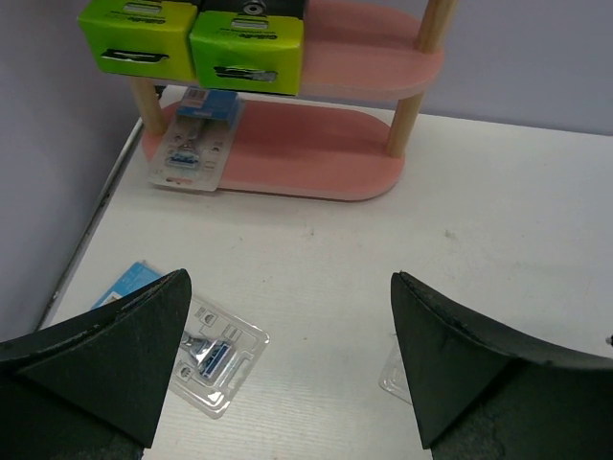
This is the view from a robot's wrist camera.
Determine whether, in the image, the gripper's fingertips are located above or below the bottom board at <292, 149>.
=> below
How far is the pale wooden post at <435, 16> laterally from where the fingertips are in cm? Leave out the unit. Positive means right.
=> 13.9
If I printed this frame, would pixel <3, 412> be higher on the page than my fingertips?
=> no
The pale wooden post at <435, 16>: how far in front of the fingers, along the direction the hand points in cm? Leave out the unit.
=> 35.1
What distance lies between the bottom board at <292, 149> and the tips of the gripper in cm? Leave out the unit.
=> 43.4
